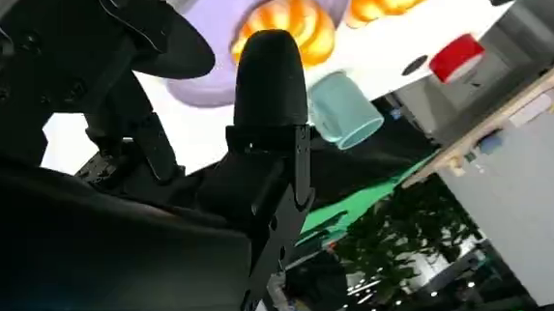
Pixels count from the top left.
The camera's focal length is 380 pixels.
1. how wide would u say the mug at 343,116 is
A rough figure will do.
about 11 cm
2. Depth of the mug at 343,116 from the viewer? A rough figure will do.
about 53 cm
